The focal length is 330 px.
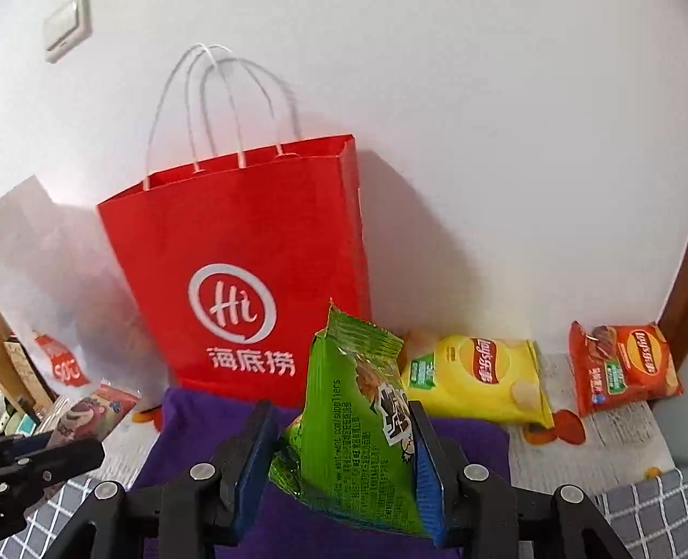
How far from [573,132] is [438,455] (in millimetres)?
337

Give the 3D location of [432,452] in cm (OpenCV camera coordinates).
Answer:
(2.5, 4.7, 8.0)

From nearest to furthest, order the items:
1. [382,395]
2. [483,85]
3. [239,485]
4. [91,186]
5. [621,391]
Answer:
[239,485] < [382,395] < [483,85] < [621,391] < [91,186]

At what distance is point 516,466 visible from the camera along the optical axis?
0.838ft

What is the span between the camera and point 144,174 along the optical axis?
0.321 m

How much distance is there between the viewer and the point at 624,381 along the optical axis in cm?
28.1

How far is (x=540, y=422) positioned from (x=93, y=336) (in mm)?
494

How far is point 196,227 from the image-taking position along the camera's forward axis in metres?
0.239

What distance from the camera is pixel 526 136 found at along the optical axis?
269 mm

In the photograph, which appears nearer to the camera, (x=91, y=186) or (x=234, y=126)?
(x=234, y=126)

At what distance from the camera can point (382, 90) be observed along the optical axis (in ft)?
0.874

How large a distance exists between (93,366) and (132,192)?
209 mm

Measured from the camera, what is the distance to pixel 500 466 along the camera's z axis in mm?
237

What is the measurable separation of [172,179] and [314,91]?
0.172m

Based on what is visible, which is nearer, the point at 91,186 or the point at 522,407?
the point at 522,407

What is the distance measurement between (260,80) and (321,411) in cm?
29.9

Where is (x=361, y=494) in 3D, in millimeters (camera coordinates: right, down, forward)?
(5, 59, 78)

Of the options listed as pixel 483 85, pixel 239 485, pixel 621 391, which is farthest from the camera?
pixel 621 391

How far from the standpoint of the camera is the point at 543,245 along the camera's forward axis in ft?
1.062

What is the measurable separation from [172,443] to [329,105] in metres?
0.371

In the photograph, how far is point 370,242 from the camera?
348 mm

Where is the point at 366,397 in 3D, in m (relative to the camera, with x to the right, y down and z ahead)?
(0.006, 0.032, 0.086)
